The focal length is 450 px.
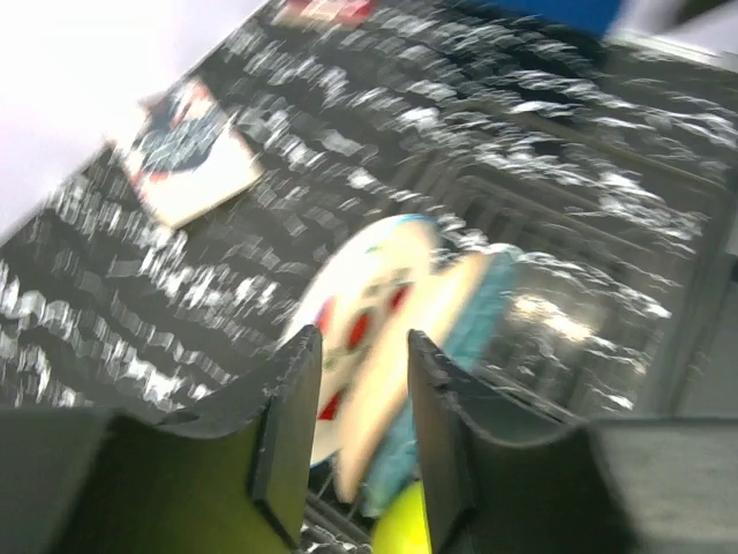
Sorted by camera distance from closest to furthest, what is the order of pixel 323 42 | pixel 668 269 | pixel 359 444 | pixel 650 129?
pixel 359 444, pixel 668 269, pixel 650 129, pixel 323 42

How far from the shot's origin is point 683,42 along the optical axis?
2.005ft

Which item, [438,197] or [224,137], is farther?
[224,137]

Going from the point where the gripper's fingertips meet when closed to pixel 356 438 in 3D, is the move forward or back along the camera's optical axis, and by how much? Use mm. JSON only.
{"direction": "forward", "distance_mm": 96}

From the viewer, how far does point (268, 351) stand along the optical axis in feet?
1.50

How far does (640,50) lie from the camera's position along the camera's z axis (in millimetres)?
610

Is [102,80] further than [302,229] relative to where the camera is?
Yes

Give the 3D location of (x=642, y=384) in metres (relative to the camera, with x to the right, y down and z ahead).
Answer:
(0.252, 0.096, 0.412)

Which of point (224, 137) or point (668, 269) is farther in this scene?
point (224, 137)

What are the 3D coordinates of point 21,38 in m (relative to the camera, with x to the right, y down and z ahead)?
(-0.377, -0.262, 0.481)

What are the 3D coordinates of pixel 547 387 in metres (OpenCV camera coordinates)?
(0.165, 0.099, 0.418)

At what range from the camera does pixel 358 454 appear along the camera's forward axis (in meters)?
0.24

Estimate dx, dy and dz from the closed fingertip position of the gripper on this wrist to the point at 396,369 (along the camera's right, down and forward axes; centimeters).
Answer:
(1.5, 2.7, 8.8)

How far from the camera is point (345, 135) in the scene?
1.912 feet

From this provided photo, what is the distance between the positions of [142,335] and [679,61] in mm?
754

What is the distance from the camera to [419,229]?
0.33 m

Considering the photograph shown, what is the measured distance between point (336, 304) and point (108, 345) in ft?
1.04

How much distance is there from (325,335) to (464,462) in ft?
0.79

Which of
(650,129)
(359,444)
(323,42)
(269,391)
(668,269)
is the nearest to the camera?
(269,391)

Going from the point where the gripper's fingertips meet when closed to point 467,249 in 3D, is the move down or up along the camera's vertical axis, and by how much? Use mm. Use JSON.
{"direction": "up", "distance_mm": 54}

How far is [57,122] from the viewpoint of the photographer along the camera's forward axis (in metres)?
0.55

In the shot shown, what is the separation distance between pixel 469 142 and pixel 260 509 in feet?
1.82

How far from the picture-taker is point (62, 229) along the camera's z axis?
21.77 inches

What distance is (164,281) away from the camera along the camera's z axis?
50.6 cm

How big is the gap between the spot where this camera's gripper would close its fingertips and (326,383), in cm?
19.5

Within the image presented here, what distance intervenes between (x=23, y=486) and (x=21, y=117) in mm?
647

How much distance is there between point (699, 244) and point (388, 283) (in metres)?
0.36
